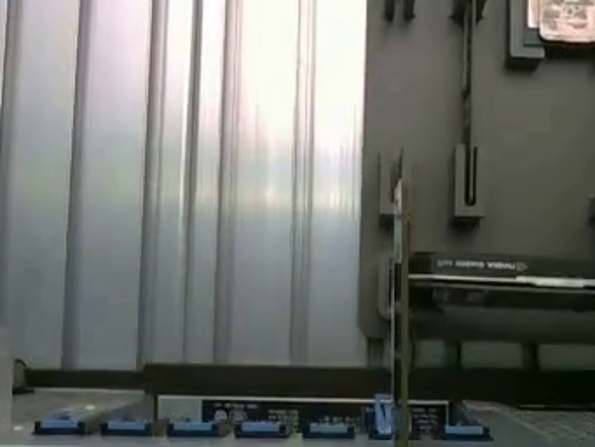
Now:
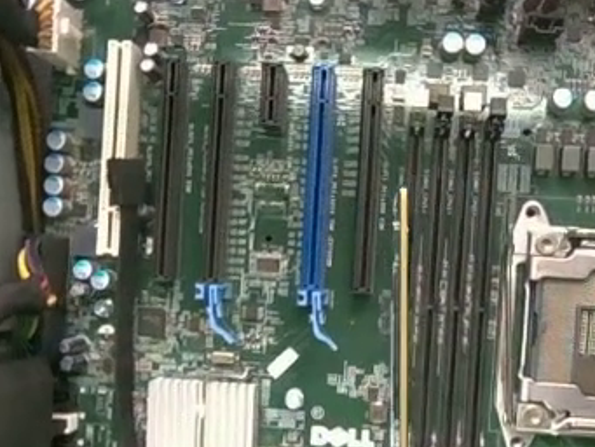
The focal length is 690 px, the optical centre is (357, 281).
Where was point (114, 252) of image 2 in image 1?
out of view
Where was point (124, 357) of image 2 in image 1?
out of view
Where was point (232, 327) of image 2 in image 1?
out of view
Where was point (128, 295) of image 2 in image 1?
out of view
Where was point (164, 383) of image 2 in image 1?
out of view
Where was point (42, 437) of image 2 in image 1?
out of view
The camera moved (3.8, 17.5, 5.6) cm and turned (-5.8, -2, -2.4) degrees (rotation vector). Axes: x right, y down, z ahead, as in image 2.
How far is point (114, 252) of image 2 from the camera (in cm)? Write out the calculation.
In image 1: out of view, so can't triangulate
Depth by eye ≈ 27.0 cm
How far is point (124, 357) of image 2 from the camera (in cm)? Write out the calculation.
In image 1: out of view, so can't triangulate
Depth by eye ≈ 28.0 cm
